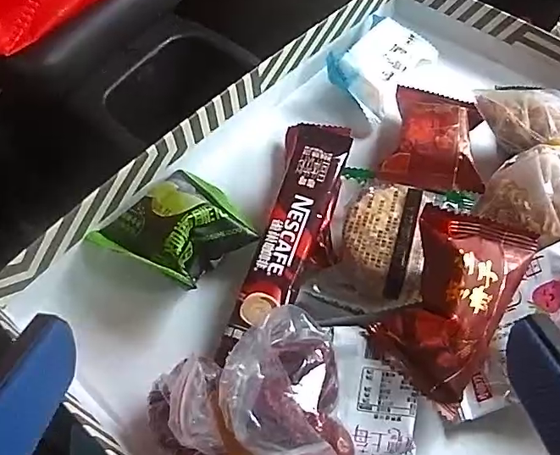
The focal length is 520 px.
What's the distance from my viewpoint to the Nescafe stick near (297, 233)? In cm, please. 22.7 centimeters.
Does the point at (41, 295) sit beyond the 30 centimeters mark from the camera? Nope.
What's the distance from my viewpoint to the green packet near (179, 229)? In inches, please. 8.7 inches.
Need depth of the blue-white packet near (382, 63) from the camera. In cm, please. 28.5 centimeters.
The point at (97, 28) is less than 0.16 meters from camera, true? Nope.
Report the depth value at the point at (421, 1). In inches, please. 12.9 inches.
